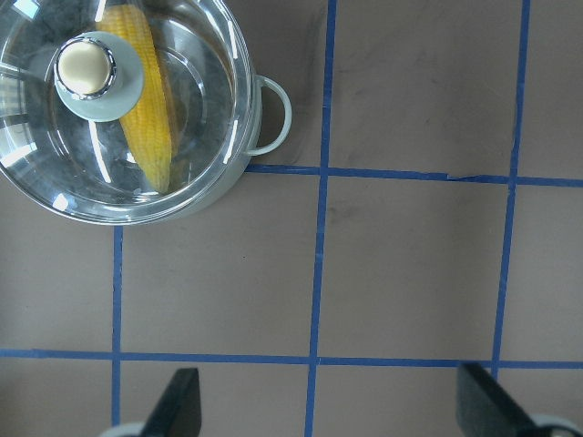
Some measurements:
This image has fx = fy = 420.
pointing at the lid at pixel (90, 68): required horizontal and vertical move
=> 15.7 cm to the left and 15.2 cm up to line up with the lid at pixel (90, 68).
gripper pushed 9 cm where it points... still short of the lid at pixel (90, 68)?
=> Yes
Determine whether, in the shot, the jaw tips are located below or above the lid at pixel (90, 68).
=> In the shot, the jaw tips are below the lid at pixel (90, 68).
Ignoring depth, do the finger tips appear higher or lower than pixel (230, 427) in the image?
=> In the image, the finger tips appear higher than pixel (230, 427).
